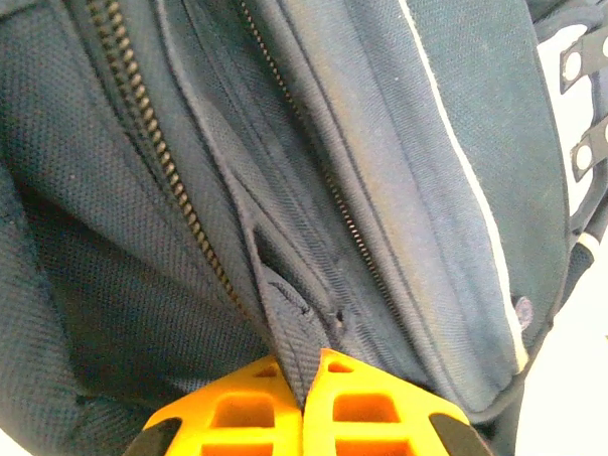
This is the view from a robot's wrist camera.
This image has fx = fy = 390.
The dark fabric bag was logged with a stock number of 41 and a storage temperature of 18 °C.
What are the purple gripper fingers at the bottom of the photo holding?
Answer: The gripper fingers are actually orange-yellow, and they have a fold of dark fabric between them.
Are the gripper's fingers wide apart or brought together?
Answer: The gripper's fingers are brought together, pinching what is between them.
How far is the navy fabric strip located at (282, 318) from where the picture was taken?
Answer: 75mm
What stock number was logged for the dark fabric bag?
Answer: Stock number 41
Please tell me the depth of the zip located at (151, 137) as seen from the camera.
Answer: 64mm
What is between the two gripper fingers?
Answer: A narrow fold of dark fabric is between the two gripper fingers.
